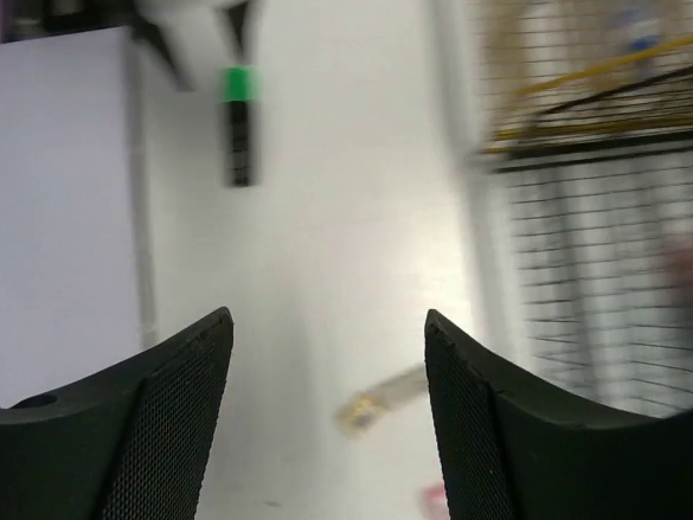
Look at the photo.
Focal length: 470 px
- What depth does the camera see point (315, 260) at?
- Roughly 0.399 m.
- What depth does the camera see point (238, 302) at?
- Roughly 0.397 m.
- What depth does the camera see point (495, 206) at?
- Roughly 0.400 m.
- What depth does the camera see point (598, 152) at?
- Roughly 0.399 m.
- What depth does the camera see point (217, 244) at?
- Roughly 0.404 m.
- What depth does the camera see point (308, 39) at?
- Roughly 0.425 m.
